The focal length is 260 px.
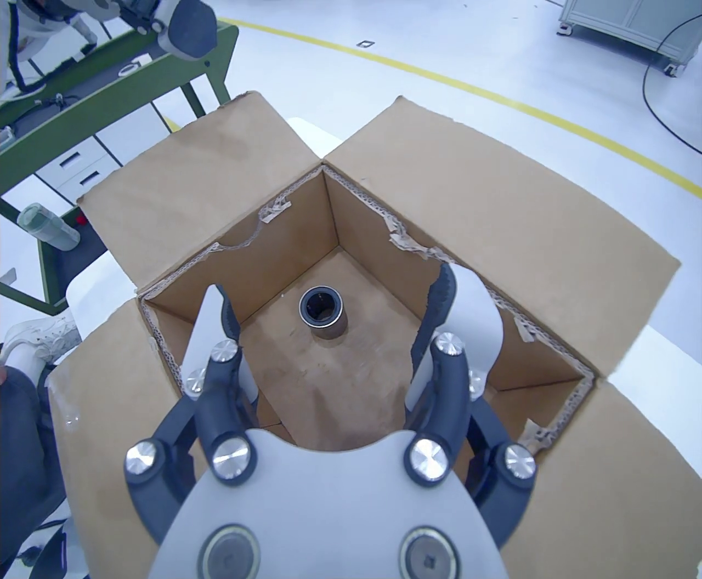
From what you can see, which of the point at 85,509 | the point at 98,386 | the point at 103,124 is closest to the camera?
the point at 85,509

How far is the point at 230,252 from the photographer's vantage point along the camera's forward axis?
270mm

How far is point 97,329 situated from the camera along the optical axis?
0.227 meters

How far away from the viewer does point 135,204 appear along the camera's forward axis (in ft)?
0.811

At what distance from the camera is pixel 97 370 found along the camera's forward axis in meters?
0.209

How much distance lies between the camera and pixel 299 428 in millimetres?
306

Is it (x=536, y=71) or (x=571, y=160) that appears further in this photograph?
(x=536, y=71)

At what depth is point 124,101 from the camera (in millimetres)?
437

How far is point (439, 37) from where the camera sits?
1940 millimetres

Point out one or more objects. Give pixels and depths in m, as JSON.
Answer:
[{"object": "open brown cardboard box", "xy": [494, 209], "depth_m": 0.212}]

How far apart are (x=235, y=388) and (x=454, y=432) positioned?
6.2cm

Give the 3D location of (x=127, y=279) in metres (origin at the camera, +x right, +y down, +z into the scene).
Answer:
(-0.372, 0.001, 0.442)

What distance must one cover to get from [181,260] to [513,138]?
5.660ft

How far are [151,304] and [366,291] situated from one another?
9.83 inches

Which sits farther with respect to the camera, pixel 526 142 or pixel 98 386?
pixel 526 142

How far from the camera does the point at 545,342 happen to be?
17.7cm

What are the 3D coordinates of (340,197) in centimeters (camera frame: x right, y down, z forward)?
(-0.2, -9.1, 29.1)

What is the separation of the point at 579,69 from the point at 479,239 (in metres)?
2.444
